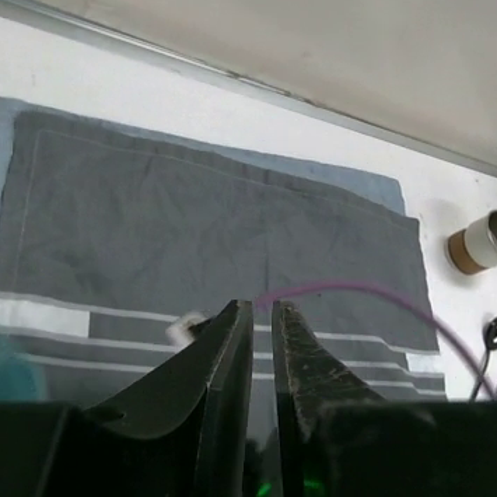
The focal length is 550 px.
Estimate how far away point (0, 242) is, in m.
0.478
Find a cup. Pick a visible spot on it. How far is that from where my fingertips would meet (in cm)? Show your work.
Where the fingertips would meet: at (259, 309), depth ≈ 14.9 cm
Cup: at (490, 242), depth ≈ 74.9 cm
Forward = object depth - fingertip depth = 74.9 - 14.9 = 60.0 cm
Right of the fingertips ≈ 29.3 cm
Down from the fingertips ≈ -2.6 cm
Straight-line distance = sqrt(forward^2 + right^2 + down^2) = sqrt(60.0^2 + 29.3^2 + (-2.6)^2) = 66.8 cm
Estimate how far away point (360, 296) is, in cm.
68.0
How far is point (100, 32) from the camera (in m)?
0.624
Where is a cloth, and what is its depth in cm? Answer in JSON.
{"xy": [126, 234], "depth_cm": 54.3}
